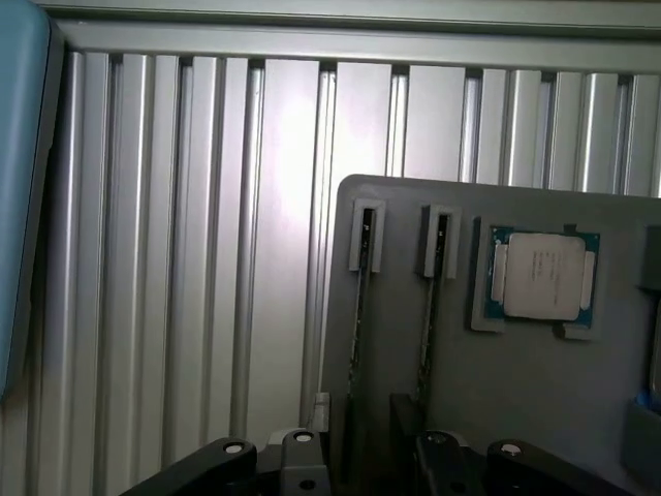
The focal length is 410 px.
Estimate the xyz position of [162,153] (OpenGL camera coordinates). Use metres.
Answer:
(-0.095, 0.057, -0.230)

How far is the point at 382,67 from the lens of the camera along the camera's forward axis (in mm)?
223

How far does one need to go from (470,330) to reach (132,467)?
20.9 centimetres

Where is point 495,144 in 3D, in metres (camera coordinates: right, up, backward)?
(0.091, 0.059, -0.221)

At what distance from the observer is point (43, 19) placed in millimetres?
202

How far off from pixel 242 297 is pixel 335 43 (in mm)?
151

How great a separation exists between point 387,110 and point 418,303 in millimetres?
107

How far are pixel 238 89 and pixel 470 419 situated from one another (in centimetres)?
22.1

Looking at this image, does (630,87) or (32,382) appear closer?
(630,87)

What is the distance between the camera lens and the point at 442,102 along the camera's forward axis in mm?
222

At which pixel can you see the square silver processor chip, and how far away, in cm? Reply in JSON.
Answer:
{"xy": [543, 275], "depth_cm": 20.0}

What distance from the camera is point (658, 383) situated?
0.200 meters

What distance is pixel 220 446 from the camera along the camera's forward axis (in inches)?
4.07

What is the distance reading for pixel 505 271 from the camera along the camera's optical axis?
0.664 feet

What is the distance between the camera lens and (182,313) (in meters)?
0.233

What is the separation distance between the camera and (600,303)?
0.203m

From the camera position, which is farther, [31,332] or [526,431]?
[31,332]
